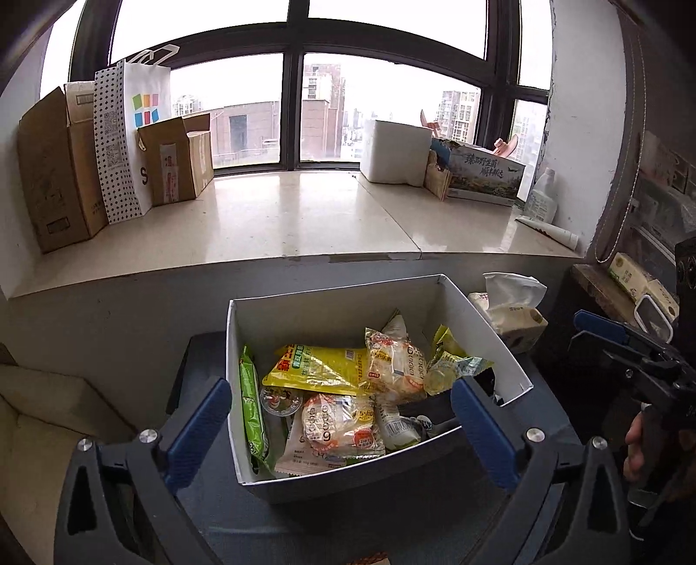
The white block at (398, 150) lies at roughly 62cm from the camera.
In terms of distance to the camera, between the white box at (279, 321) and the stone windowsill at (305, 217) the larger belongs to the stone windowsill.
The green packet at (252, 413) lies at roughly 23cm from the camera.
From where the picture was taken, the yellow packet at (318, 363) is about 30cm away.
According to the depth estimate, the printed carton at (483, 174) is 63cm from the camera.
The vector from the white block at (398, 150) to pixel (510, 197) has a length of 41cm.
